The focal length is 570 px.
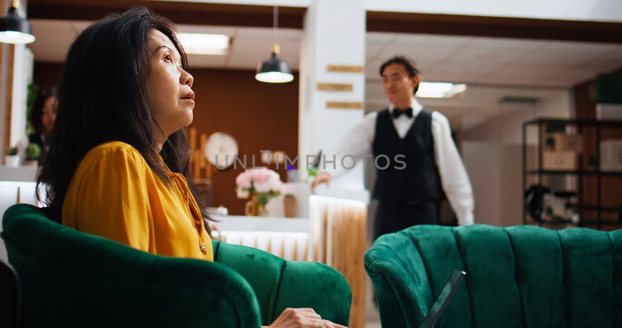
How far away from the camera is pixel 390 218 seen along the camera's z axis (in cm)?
222

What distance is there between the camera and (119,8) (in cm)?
526

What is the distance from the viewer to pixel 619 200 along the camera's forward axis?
22.8 feet

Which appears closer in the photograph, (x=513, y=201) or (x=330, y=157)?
(x=330, y=157)

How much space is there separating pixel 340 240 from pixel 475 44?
4.00 metres

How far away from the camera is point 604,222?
614 centimetres

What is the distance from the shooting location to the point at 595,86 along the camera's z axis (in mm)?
6098

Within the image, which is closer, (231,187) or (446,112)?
(231,187)

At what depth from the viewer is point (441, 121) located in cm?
213

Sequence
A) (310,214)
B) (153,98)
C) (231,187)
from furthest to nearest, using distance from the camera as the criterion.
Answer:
1. (231,187)
2. (310,214)
3. (153,98)

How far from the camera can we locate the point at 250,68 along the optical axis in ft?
26.8

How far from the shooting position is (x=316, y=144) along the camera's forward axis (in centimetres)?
499

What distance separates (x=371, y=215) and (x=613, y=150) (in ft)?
10.9

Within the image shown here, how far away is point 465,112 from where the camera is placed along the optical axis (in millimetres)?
9846

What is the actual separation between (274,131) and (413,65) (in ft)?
22.3

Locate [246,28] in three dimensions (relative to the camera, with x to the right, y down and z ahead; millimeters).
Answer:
(-696, -1461, 6101)

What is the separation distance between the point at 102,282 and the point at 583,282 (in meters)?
1.38

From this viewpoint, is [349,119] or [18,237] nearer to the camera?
[18,237]

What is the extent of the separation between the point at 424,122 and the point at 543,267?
2.21ft

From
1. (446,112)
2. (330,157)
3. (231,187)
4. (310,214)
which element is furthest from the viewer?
(446,112)

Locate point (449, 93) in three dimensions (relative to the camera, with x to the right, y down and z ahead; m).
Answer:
(2.10, -1.07, 8.61)

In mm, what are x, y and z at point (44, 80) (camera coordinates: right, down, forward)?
(-3698, -1153, 7863)

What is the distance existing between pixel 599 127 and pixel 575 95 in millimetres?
2054
